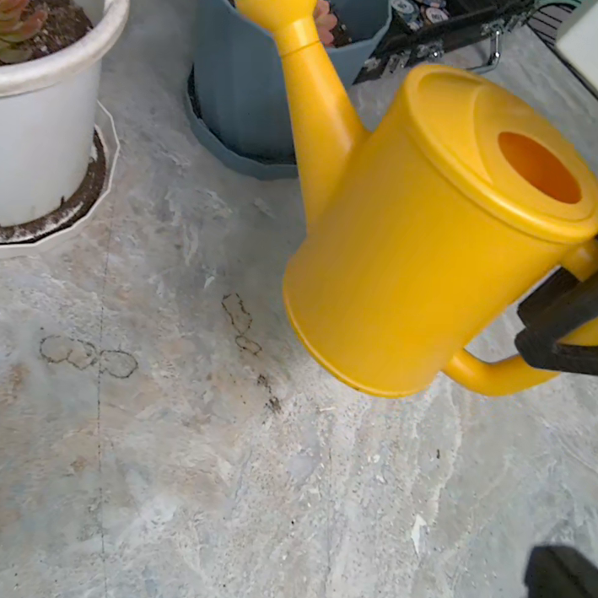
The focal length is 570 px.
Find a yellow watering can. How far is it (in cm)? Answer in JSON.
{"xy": [452, 203], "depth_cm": 20.7}
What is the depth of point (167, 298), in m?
0.390
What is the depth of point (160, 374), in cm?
36.3
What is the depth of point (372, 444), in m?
0.378
